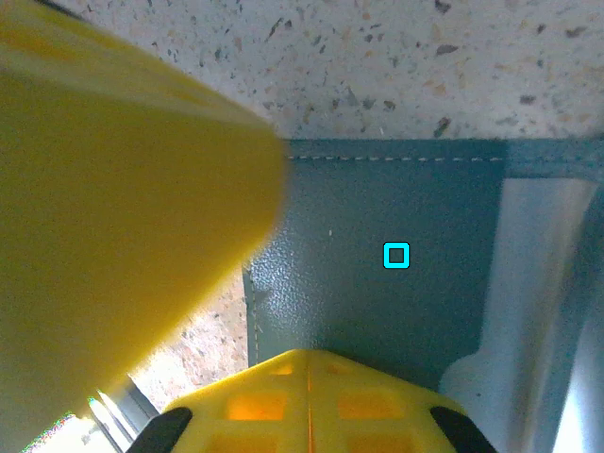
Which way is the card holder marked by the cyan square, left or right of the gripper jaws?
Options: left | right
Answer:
right
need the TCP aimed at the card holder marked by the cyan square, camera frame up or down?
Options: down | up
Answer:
up
